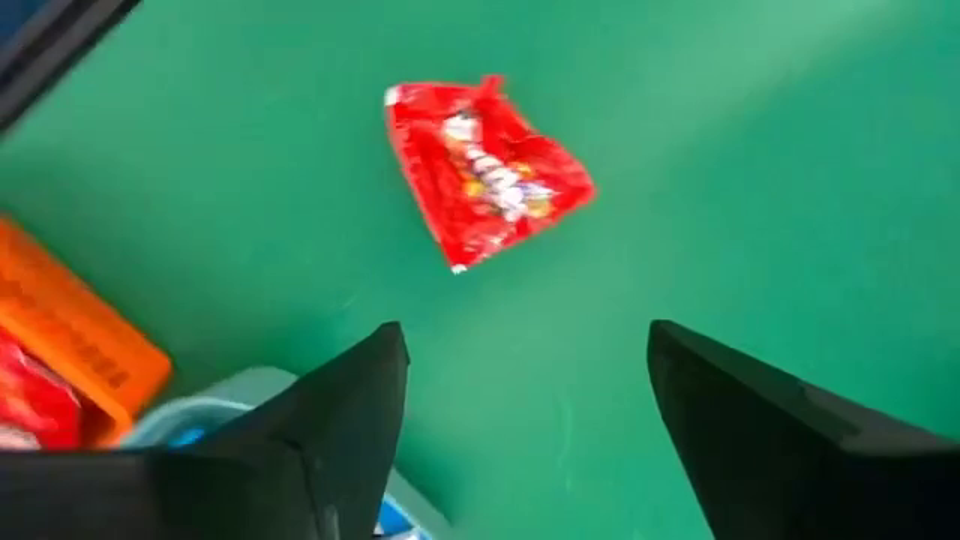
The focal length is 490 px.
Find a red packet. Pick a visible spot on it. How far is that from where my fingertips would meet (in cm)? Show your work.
Where the fingertips would meet: at (525, 354), depth ≈ 10.9 cm
Red packet: at (483, 170), depth ≈ 20.0 cm
Ahead = object depth − fingertip depth = 20.0 − 10.9 = 9.1 cm
Right of the fingertips ≈ -0.8 cm
Down from the fingertips ≈ -6.0 cm
Total distance = √(ahead² + right² + down²) = √(9.1² + (-0.8)² + (-6.0)²) = 10.9 cm
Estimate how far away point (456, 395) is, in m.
0.23
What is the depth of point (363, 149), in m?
0.21
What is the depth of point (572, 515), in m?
0.24
